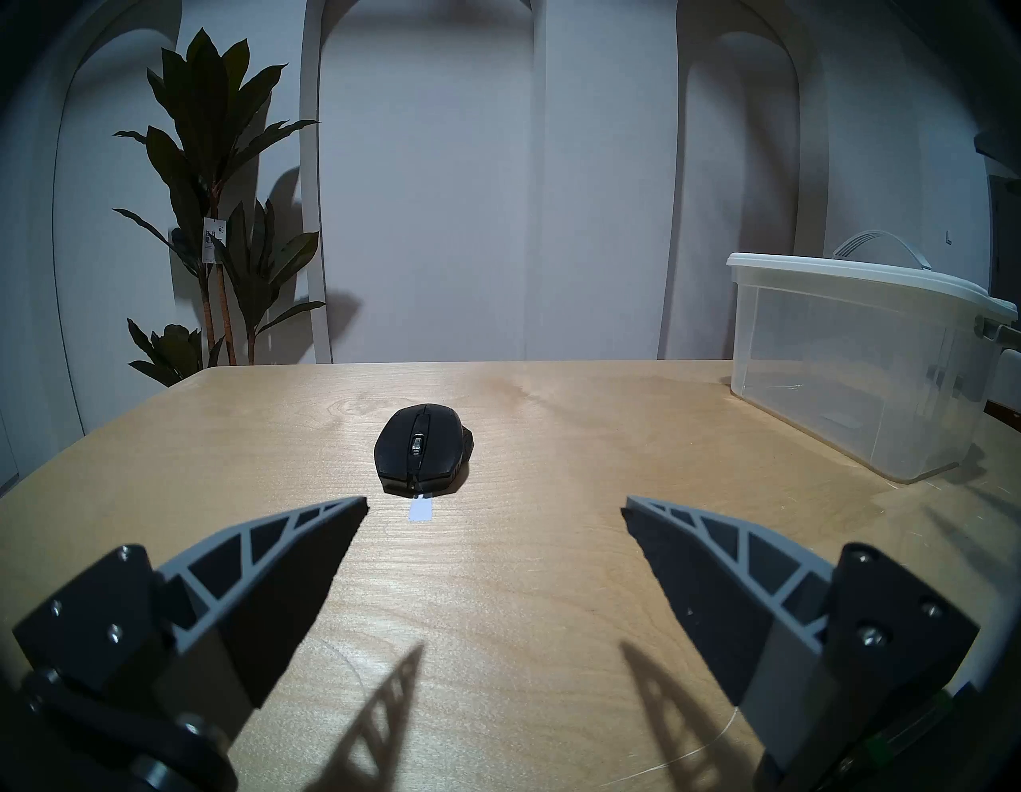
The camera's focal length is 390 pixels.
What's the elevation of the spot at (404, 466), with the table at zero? Roughly 2.0 centimeters.
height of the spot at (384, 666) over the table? Roughly 0.0 centimeters.
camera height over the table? Roughly 14.6 centimeters.
